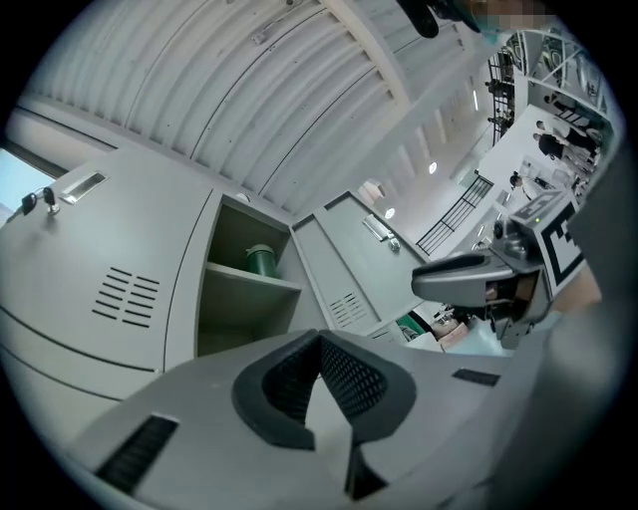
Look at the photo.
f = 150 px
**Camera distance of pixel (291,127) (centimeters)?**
109.8 cm.

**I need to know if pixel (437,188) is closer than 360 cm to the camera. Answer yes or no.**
No.

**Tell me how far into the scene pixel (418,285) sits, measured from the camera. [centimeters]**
13.8 cm.

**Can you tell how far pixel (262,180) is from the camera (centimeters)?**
134.9 cm.

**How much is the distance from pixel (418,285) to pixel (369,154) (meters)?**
1.522 m.

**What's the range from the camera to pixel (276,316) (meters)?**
0.440 m.

